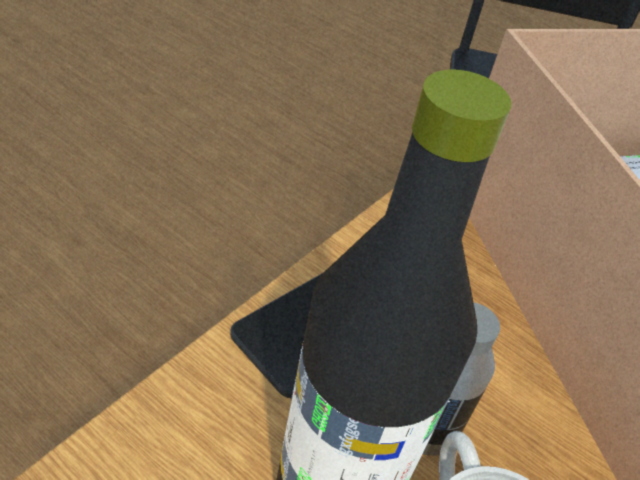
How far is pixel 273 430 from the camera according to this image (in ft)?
1.53

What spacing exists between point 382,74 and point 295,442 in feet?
7.91

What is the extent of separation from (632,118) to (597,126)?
3.7 centimetres

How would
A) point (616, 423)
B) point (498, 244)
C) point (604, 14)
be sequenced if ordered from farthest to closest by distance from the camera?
point (604, 14), point (498, 244), point (616, 423)

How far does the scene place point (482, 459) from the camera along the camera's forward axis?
47.1cm

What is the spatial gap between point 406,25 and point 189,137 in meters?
1.24

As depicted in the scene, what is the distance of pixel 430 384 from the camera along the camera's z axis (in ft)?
0.94

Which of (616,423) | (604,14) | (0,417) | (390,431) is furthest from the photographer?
(604,14)

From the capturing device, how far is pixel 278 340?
509 millimetres

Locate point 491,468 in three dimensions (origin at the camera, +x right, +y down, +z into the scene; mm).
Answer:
(96, 128, 383)

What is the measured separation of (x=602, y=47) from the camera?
23.43 inches

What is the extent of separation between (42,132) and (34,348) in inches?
32.46

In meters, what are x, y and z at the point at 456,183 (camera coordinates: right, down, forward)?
(0.047, -0.020, 0.238)

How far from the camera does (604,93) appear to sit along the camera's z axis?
25.00 inches

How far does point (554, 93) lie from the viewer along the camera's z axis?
1.663 ft

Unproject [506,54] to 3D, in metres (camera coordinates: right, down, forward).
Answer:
(0.154, -0.153, 0.565)

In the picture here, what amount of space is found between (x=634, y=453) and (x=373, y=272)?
0.954 feet

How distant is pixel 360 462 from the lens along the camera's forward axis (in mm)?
331

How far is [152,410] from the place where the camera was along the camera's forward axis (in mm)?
463

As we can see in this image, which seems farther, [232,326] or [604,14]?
[604,14]

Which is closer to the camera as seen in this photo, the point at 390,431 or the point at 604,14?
the point at 390,431

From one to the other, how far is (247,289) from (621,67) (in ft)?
4.22

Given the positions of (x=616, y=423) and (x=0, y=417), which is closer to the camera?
(x=616, y=423)
